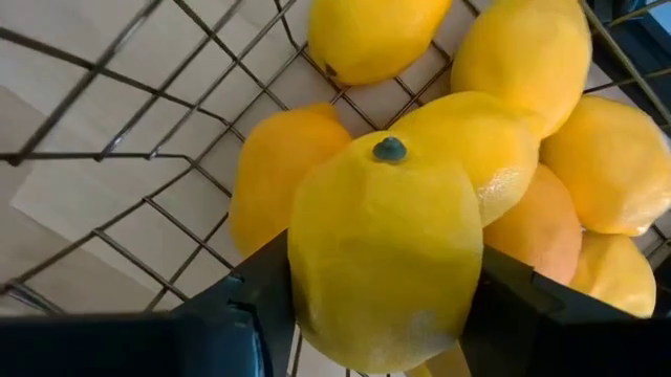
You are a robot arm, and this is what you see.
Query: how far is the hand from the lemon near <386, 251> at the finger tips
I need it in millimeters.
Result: around 37mm
